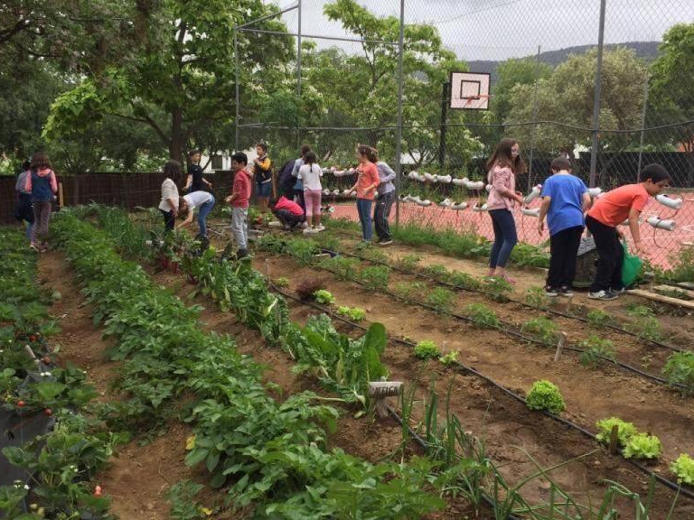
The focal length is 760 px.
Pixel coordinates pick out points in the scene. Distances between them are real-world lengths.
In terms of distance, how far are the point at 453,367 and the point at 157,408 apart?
82.1 inches

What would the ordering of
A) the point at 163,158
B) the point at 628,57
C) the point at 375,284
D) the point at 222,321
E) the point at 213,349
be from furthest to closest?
the point at 163,158, the point at 628,57, the point at 375,284, the point at 222,321, the point at 213,349

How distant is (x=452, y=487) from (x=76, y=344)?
4.74 m

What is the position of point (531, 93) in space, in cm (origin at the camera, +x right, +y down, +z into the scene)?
(676, -611, 2814)

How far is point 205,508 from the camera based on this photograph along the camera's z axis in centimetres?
359

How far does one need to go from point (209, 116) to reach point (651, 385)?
1641 centimetres

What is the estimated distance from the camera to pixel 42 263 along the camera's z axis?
11.2 m

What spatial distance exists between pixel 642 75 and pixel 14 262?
41.5ft

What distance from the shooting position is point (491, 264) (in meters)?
8.99

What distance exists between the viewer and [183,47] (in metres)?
18.7

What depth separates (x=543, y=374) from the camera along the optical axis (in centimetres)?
553

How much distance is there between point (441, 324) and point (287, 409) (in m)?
3.34

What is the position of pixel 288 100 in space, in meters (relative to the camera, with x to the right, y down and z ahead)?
(-1.25, -3.40, 16.22)

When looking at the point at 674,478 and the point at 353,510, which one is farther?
the point at 674,478

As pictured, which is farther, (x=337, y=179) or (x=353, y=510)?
(x=337, y=179)

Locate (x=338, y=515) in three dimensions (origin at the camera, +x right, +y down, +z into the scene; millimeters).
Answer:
(-32, 935, 2780)

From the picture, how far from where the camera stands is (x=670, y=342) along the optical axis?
6.33m

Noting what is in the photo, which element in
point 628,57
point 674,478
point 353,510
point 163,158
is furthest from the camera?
point 163,158

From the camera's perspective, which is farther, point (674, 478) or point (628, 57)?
point (628, 57)

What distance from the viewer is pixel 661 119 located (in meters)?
9.92

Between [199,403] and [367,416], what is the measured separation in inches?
37.4

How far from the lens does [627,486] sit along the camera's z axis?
3749mm

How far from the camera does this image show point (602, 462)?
4.00m
